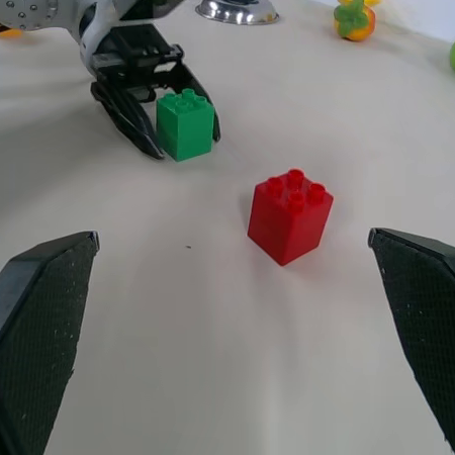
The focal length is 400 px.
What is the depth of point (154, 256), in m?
0.23
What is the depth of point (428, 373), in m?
0.08
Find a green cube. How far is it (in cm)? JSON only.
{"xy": [184, 115], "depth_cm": 28.1}
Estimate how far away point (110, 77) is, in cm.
31.4
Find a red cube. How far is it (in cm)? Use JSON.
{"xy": [291, 206], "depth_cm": 20.9}
